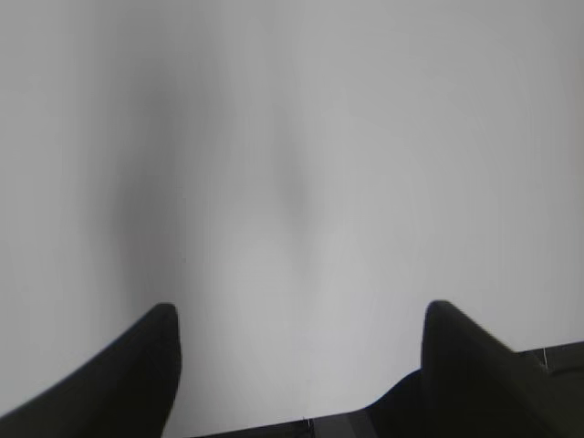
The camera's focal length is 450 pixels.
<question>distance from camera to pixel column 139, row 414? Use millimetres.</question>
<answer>Somewhere near 93 mm.</answer>
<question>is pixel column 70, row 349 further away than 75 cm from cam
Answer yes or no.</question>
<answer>No.</answer>
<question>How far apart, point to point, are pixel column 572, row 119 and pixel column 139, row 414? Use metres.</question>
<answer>Just about 0.354 m.</answer>
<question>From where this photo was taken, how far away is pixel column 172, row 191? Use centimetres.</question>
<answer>It's about 32.4 cm away.</answer>
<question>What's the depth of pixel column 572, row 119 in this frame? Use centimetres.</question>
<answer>Depth: 33.3 cm.</answer>
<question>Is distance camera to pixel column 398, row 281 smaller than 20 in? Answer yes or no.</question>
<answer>Yes.</answer>
